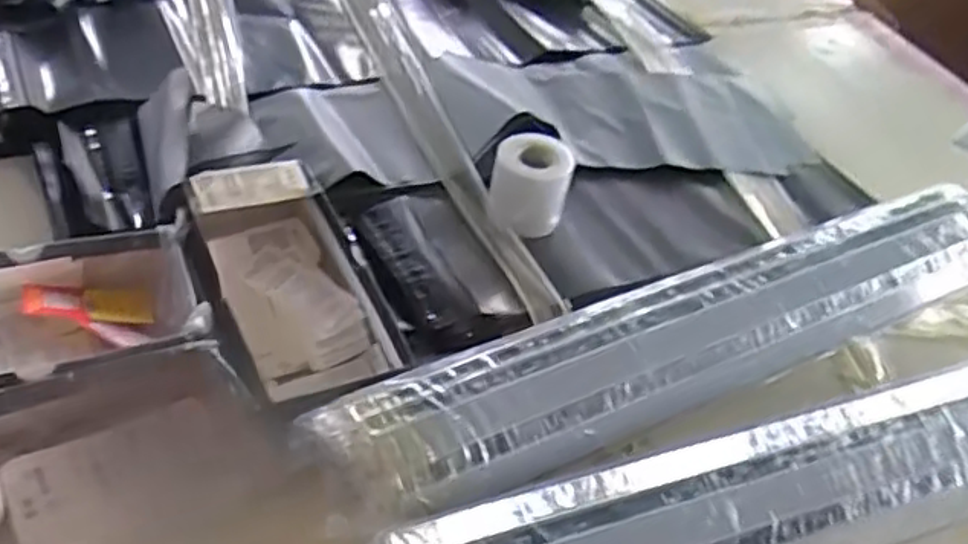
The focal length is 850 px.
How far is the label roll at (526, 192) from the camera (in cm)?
74.5
